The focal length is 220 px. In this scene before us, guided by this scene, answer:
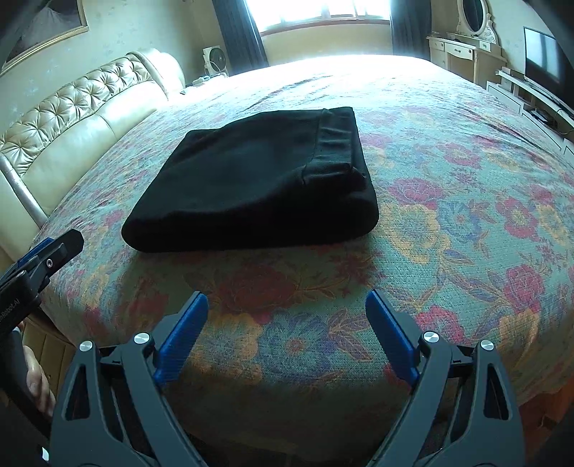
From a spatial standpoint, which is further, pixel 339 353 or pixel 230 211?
pixel 230 211

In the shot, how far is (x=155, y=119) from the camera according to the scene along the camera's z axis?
0.922m

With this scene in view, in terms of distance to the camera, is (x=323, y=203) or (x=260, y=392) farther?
(x=323, y=203)

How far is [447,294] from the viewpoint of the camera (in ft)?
0.453

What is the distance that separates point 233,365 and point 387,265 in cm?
14.5

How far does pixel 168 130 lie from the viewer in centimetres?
64.6

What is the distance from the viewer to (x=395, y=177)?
24.0cm

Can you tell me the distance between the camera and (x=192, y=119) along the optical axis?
25.41 inches

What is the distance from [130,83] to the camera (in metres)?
0.960

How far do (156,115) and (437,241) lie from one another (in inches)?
55.66

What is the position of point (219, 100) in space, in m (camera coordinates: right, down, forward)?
(-0.273, -0.527, 0.744)

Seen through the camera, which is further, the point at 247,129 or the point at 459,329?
the point at 247,129

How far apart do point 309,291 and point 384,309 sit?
0.271 feet

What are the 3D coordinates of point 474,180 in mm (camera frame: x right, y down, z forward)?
(245, -67, 207)

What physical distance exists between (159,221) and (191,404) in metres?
0.182

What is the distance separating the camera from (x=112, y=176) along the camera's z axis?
1.730 feet

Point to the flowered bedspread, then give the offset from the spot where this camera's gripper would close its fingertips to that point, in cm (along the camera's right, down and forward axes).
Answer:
[448,223], offset (16.2, -4.5, 5.2)

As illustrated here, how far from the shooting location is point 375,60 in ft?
2.857
